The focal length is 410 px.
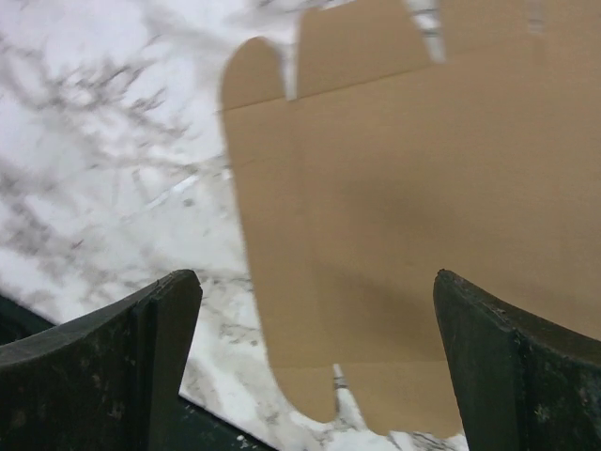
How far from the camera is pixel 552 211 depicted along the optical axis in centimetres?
20.8

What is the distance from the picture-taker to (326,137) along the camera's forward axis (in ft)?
0.819

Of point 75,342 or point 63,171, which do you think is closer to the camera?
point 75,342

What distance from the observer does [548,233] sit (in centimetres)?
21.0

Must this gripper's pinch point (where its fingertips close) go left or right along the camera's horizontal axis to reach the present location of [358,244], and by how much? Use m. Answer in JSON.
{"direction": "right", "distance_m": 0.030}

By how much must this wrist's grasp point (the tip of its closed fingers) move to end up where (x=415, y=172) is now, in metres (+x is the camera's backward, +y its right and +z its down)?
(-0.083, 0.061, -0.051)

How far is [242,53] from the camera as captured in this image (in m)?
0.264

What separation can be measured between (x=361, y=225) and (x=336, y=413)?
0.130 m

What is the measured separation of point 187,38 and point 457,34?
0.174 m

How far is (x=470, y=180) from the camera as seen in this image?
0.221 metres

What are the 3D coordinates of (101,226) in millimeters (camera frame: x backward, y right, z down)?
(-328, -154, 1)

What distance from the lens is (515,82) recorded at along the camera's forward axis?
0.207 metres

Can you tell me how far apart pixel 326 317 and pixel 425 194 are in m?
0.101

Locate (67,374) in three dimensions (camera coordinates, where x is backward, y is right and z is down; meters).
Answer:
(-0.078, -0.043, 0.028)

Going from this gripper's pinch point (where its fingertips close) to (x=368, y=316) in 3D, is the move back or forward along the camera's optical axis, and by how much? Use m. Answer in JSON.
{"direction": "forward", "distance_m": 0.105}

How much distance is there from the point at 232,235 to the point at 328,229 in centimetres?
7.0

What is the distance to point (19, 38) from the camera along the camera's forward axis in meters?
0.335

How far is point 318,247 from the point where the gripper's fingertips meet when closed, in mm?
112

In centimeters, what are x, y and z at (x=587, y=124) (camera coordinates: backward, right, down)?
(-19.7, 14.7, -5.2)

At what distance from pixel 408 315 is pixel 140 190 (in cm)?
21.1

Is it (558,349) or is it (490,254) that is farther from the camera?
(490,254)

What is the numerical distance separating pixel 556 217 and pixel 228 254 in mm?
204

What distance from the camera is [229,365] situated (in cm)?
30.0

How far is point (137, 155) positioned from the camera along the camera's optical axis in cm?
30.6

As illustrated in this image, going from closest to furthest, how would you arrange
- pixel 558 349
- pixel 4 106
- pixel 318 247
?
pixel 558 349 → pixel 318 247 → pixel 4 106

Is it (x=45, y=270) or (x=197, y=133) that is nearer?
(x=197, y=133)

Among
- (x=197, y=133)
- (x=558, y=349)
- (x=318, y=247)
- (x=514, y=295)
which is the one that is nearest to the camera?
(x=558, y=349)
